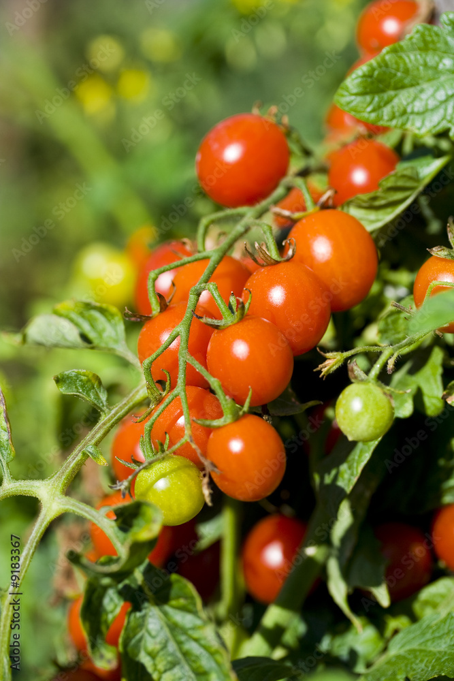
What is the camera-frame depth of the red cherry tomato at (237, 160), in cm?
63.0
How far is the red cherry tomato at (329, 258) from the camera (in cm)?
58.2
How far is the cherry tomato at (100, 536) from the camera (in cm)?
61.3
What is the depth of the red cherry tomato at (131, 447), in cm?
59.4
